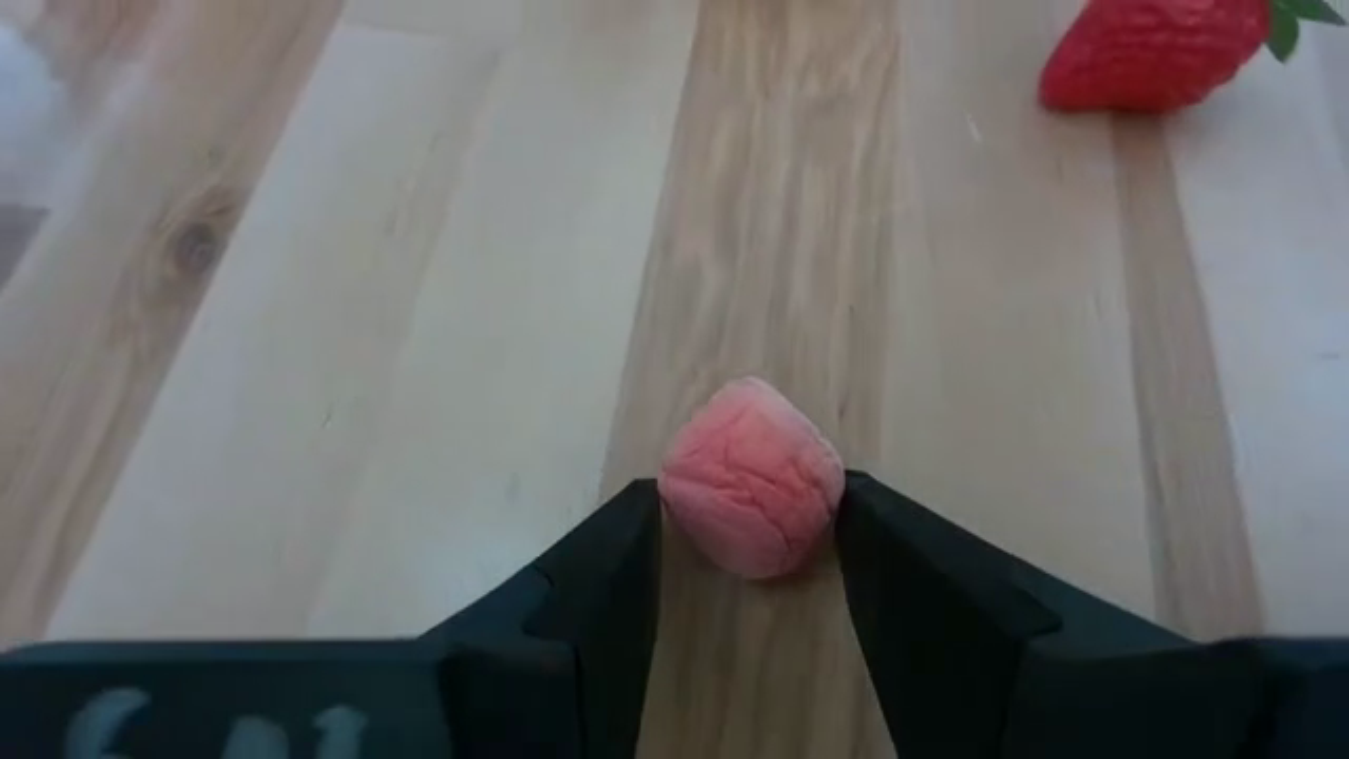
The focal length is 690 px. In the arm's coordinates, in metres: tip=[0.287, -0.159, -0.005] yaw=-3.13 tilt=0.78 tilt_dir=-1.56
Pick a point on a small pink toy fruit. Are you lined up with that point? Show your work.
Small pink toy fruit: pixel (751, 475)
Going straight down, the gripper lands at: (744, 506)
Error right in the picture ≈ 0.000 m
Error up in the picture ≈ 0.002 m
Picture right, in the arm's axes = (cos(yaw), sin(yaw)) = (cos(-3.13), sin(-3.13)) = (-1.000, -0.012)
Picture up, in the arm's axes = (-sin(yaw), cos(yaw)) = (0.012, -1.000)
Move = error right · picture right + error up · picture up = 0.000 · (-1.000, -0.012) + 0.002 · (0.012, -1.000) = (0.000, -0.002) m
New position = tip + move = (0.287, -0.159) + (0.000, -0.002) = (0.287, -0.161) m
Length of the move = √(0.000² + (-0.002)²) = 0.002 m
Lined up (within 0.02 m)? 0.002 < 0.02, so yes
